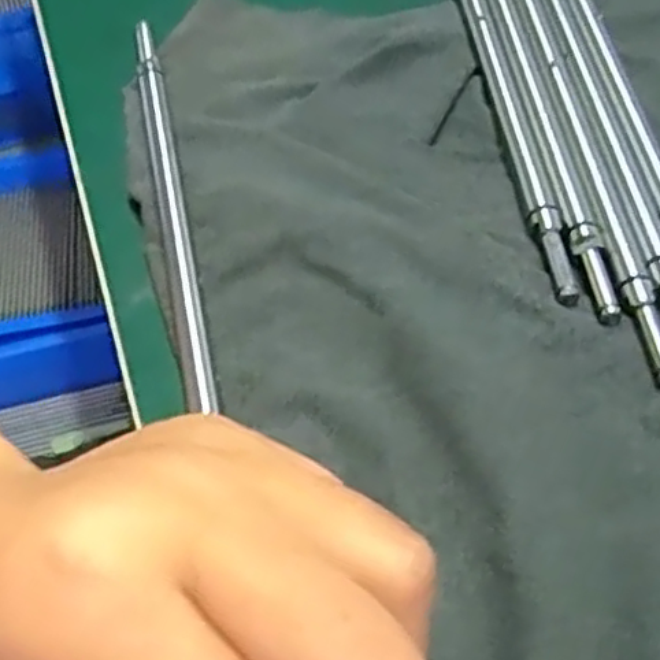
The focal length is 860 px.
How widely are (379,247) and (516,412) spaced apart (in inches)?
2.16

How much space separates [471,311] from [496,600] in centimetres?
6.9

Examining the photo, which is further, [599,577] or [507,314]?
[507,314]

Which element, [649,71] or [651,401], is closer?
[651,401]

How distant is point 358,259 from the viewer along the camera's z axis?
0.211 m

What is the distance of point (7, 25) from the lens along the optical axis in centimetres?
119.6

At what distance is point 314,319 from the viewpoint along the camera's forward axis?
0.208 metres

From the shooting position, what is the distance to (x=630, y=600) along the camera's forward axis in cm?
15.7

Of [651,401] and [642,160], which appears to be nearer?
[651,401]

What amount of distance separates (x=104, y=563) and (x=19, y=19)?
1.229 m

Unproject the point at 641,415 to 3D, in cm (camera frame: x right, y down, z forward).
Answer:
(6.8, 1.9, 18.5)

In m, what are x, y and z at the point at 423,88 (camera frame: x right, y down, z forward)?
(0.028, -0.069, 0.251)

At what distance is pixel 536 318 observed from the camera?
0.202 m

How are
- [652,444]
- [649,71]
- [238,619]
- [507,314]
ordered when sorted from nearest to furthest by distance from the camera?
[238,619], [652,444], [507,314], [649,71]

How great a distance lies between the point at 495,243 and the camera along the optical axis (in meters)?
0.216

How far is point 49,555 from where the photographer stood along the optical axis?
0.390 feet

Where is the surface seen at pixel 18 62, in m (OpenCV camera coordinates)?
(-0.418, -0.360, 1.214)

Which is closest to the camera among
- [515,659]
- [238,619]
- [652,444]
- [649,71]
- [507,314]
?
[238,619]

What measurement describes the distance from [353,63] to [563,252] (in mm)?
91

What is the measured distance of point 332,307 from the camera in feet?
0.683

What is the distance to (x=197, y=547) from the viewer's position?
125 mm

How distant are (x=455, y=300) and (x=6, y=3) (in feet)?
3.844

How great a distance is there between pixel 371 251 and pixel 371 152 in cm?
3.4
